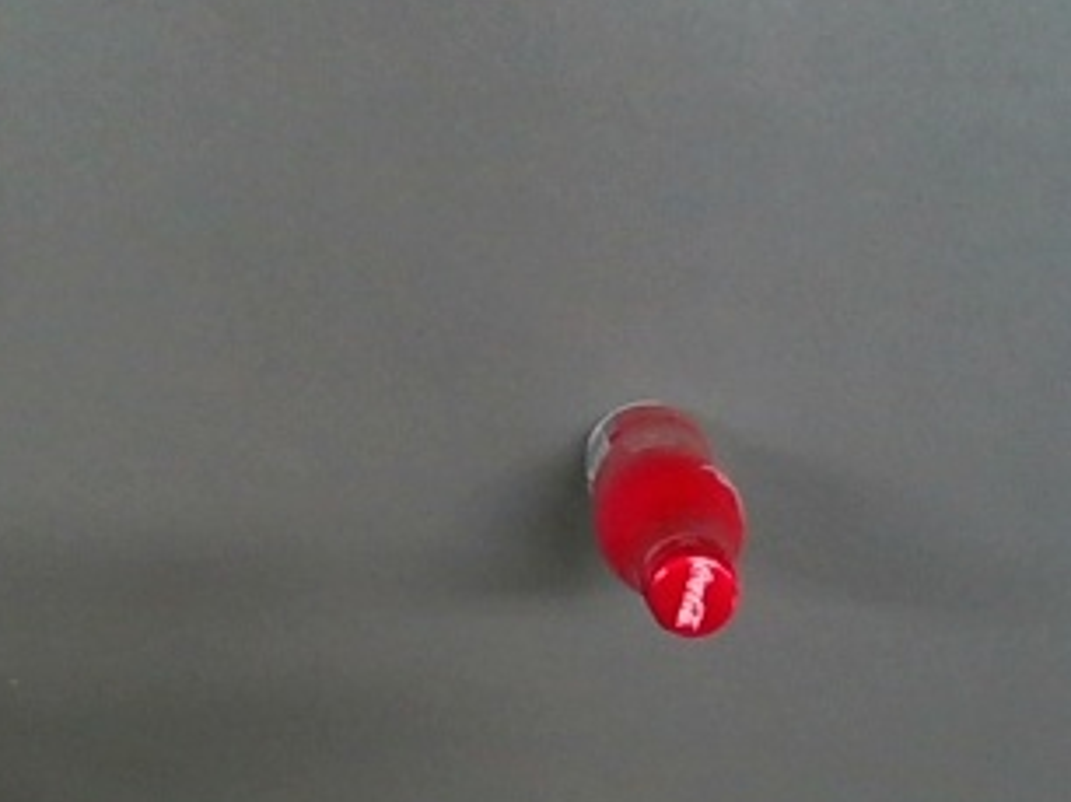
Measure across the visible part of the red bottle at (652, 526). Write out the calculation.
Actual span: about 5.0 cm
Endpoints: (602, 552), (733, 486)
Span in the image = sqrt((733 - 602)^2 + (552 - 486)^2) = 147 px
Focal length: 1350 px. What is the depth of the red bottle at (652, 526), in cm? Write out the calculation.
Distance = focal length * actual span / span in the image = 1350 * 5.0 / 147 = 45.9 cm
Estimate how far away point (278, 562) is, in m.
0.605
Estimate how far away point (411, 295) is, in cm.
57.3
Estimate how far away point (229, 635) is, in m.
0.614
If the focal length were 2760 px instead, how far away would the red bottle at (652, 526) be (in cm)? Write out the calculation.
Distance = focal length * actual span / span in the image = 2760 * 5.0 / 147 = 93.9 cm
